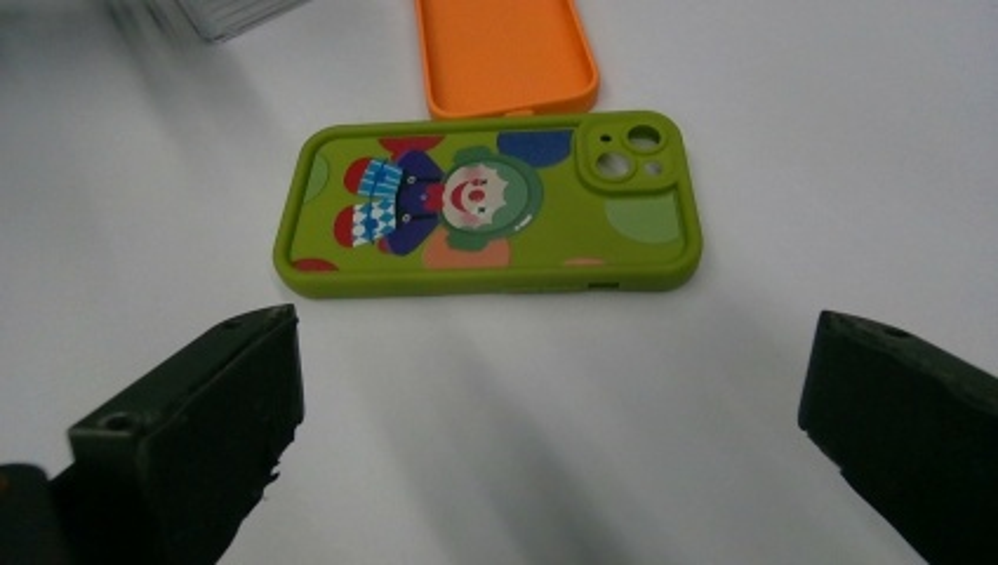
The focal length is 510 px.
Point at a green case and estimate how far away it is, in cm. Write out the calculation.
Location: (497, 205)
Edges: (287, 209), (694, 199)
Size in pixels = √((694 - 287)² + (209 - 199)²) = 407 px
True size ≈ 15.0 cm
Depth = focal length · true size / size in pixels = 510 · 15.0 / 407 = 18.8 cm
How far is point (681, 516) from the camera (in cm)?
14.4
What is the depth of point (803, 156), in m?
0.199
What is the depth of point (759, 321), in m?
0.169
